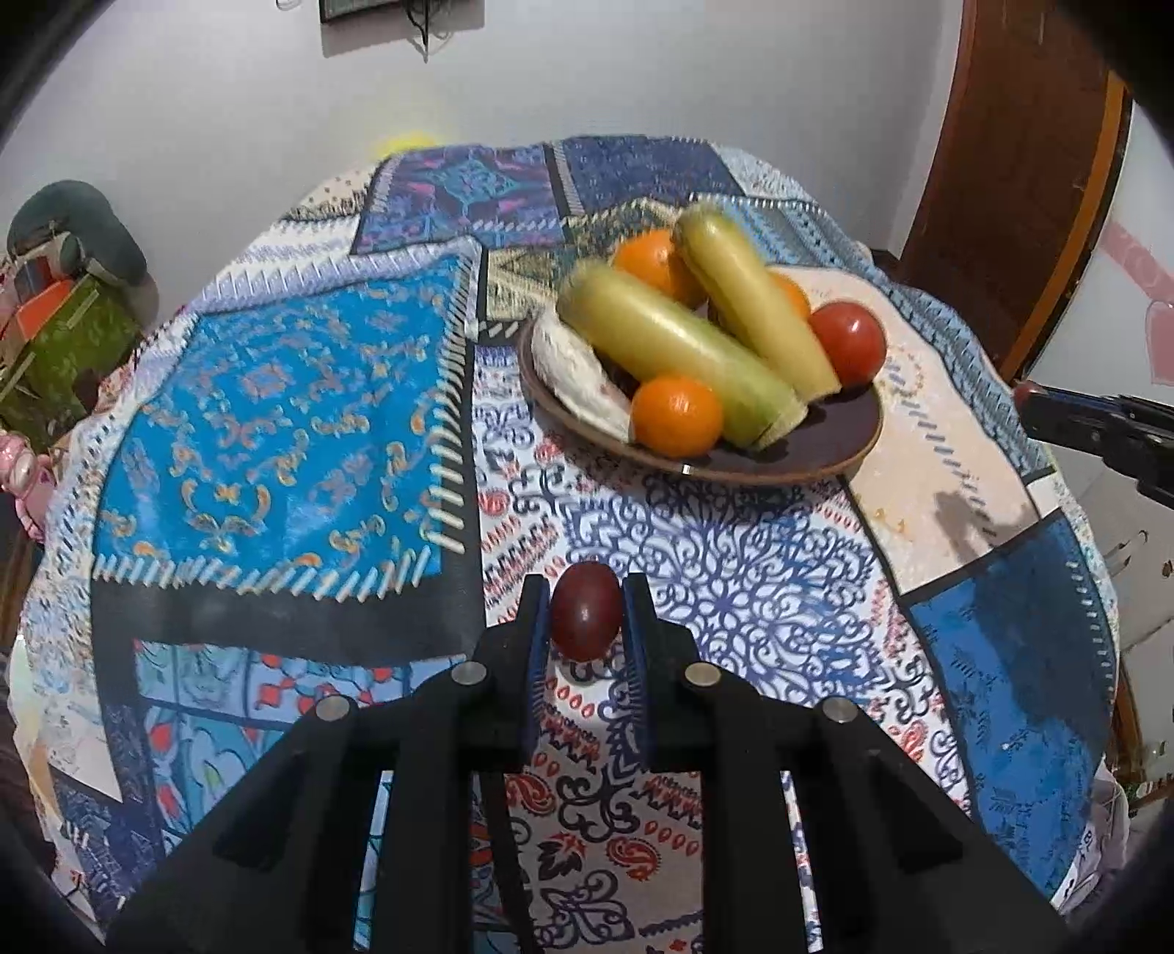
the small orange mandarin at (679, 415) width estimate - 34 mm.
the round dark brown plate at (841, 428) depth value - 193 mm.
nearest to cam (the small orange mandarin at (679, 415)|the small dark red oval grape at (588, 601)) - The small dark red oval grape.
